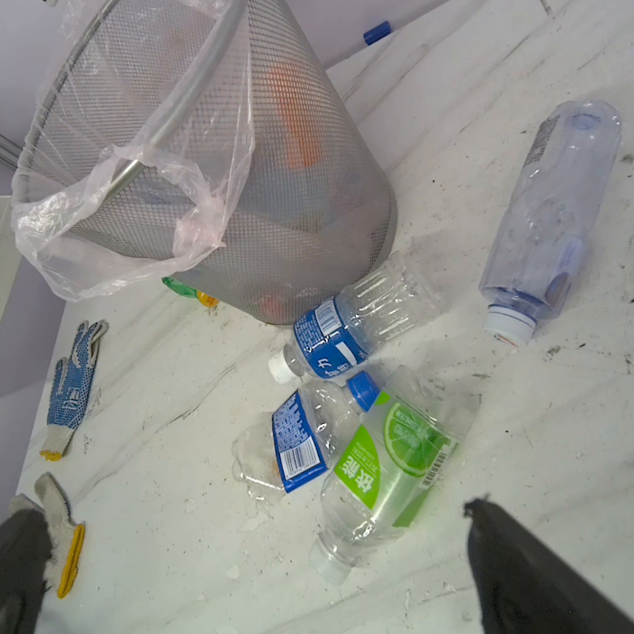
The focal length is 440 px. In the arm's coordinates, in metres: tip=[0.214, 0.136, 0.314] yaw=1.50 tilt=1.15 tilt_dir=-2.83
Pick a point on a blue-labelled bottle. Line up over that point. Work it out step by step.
Blue-labelled bottle: pixel (351, 331)
Going straight down, the gripper lands at: (538, 545)
Offset right in the picture ~ -0.086 m
Offset up in the picture ~ 0.150 m
Picture right, in the arm's axes = (cos(yaw), sin(yaw)) = (cos(1.50), sin(1.50)) = (0.071, 0.997)
Picture up, in the arm's axes = (-sin(yaw), cos(yaw)) = (-0.997, 0.071)
Move = offset right * picture right + offset up * picture up = -0.086 * (0.071, 0.997) + 0.150 * (-0.997, 0.071) = (-0.156, -0.075) m
Goal = tip + move = (0.214, 0.136) + (-0.156, -0.075) = (0.058, 0.061) m
Length of the move = sqrt((-0.156)**2 + (-0.075)**2) = 0.173 m
Lined up to begin with (within 0.02 m)? 0.173 >= 0.02, so no
